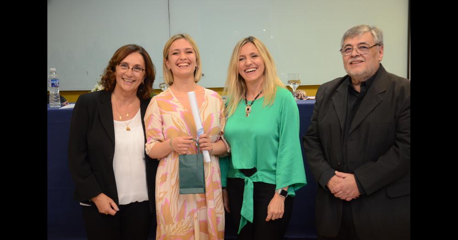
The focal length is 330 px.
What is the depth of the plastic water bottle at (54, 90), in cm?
273.6
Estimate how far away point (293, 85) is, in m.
2.94
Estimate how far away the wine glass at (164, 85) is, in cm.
316.4
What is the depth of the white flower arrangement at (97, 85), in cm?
278.7
